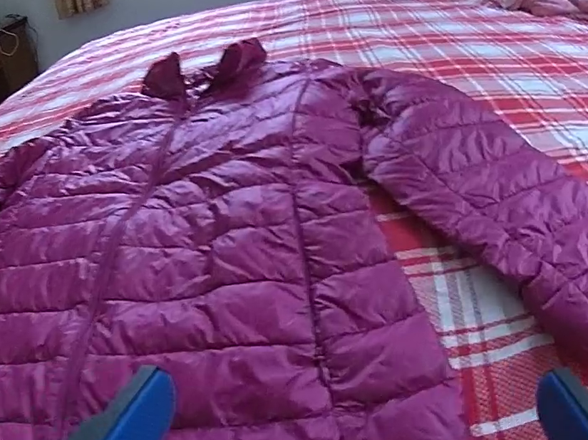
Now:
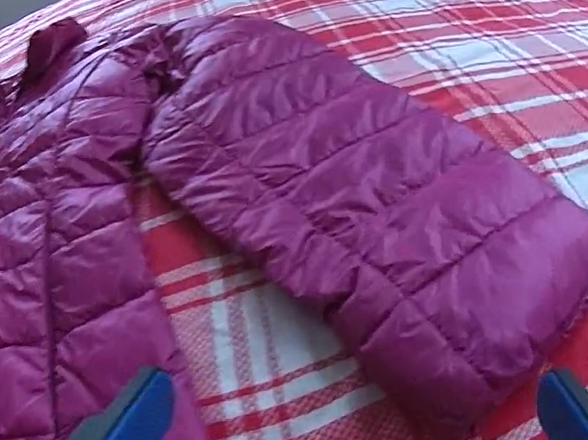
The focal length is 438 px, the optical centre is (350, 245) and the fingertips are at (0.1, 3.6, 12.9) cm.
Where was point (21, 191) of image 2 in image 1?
[258, 172]
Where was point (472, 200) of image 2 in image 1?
out of view
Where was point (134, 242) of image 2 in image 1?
[376, 226]
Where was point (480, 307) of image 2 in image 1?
out of view
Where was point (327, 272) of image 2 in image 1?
[521, 262]
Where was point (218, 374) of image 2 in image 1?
[440, 319]
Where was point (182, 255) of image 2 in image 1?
[409, 242]
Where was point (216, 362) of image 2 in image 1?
[439, 311]
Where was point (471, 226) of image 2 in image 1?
out of view
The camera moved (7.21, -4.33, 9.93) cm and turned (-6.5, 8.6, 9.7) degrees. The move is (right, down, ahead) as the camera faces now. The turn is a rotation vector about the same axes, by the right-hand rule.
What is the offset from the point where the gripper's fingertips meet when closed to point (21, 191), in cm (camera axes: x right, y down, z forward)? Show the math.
In image 1: (258, 172)
Lens distortion: too large to triangulate
Estimated depth ≈ 21.8 cm
Right of the camera ≈ -20.9 cm
Down from the camera ≈ -3.4 cm
From the fingertips = (right, down, depth) − fingertips = (-20.9, -3.4, 21.8) − (0.1, 3.6, 12.9) = (-21.0, -7.0, 8.9) cm
Would the fingertips close on that exact spot? no
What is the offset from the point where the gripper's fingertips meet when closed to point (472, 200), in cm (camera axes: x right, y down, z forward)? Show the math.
In image 1: out of view, so can't triangulate
Estimated depth ≈ 17.7 cm
Right of the camera ≈ 5.1 cm
Down from the camera ≈ -1.9 cm
From the fingertips = (right, down, depth) − fingertips = (5.1, -1.9, 17.7) − (0.1, 3.6, 12.9) = (5.0, -5.5, 4.8) cm
Would the fingertips close on that exact spot? no
